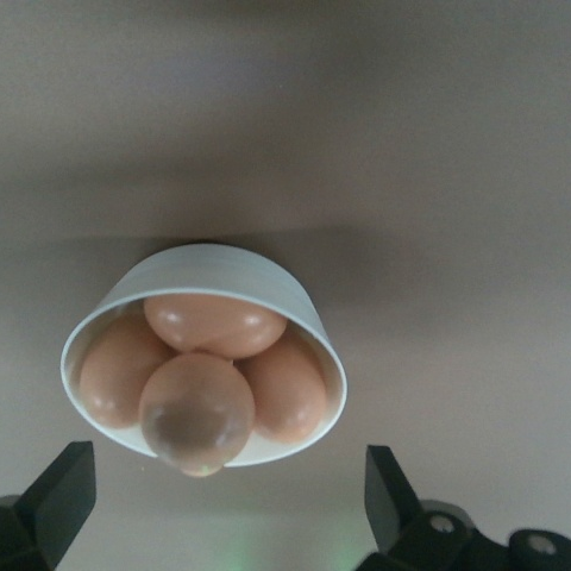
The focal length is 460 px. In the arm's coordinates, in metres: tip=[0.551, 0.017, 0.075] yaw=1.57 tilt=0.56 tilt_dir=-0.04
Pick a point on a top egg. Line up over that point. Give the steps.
Top egg: pixel (196, 411)
Where the gripper would land: (235, 434)
Offset right in the picture ≈ -0.013 m
Offset up in the picture ≈ 0.013 m
Picture right, in the arm's axes = (cos(yaw), sin(yaw)) = (cos(1.57), sin(1.57)) = (0.001, 1.000)
Picture up, in the arm's axes = (-sin(yaw), cos(yaw)) = (-1.000, 0.001)
Move = offset right × picture right + offset up × picture up = -0.013 × (0.001, 1.000) + 0.013 × (-1.000, 0.001) = (-0.013, -0.013) m
Target = tip + move = (0.551, 0.017) + (-0.013, -0.013) = (0.538, 0.004) m
Distance to move = √((-0.013)² + (-0.013)²) = 0.018 m
Lined up to begin with (within 0.02 m)? 0.018 < 0.02, so yes
